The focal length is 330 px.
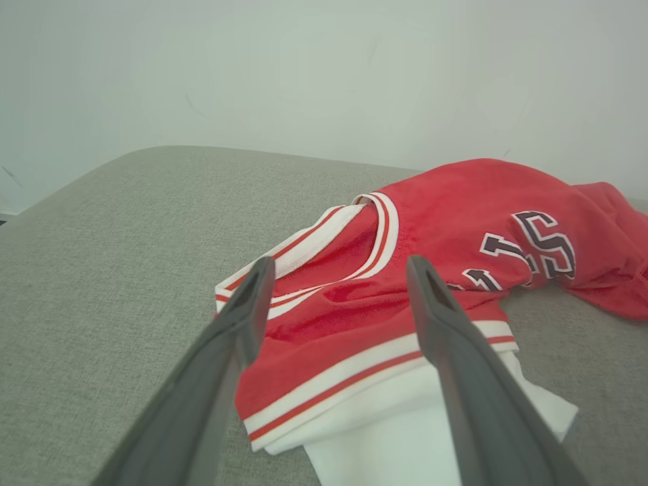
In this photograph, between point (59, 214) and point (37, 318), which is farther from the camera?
point (59, 214)

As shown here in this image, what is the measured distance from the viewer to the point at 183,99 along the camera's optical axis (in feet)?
1.966

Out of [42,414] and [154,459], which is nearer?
[154,459]

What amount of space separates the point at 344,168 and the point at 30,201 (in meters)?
0.785

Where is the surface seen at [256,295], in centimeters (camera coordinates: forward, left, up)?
(9.0, 1.8, -1.4)

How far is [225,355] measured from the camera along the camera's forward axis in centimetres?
7.4

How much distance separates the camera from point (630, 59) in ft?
1.588

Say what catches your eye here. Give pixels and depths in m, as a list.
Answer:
- garment (457, 229): 0.217 m

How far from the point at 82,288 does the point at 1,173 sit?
2.511 feet

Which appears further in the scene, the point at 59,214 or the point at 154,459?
the point at 59,214

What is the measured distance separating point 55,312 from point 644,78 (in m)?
0.826

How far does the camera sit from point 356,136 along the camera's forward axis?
23.67 inches

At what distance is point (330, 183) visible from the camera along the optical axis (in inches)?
14.88

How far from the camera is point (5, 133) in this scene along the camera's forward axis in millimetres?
672

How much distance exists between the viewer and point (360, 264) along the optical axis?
24.5 cm

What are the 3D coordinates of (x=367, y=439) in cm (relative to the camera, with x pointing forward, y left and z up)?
(16.8, -2.2, -10.0)

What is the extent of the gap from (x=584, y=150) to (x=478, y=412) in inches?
27.73

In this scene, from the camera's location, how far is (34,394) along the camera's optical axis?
178 mm
